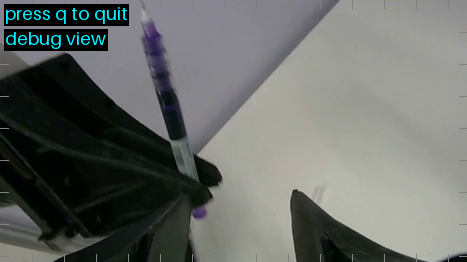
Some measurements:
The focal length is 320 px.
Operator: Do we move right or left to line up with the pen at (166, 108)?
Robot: left
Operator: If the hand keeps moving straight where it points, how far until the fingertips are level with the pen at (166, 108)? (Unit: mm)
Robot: 34 mm
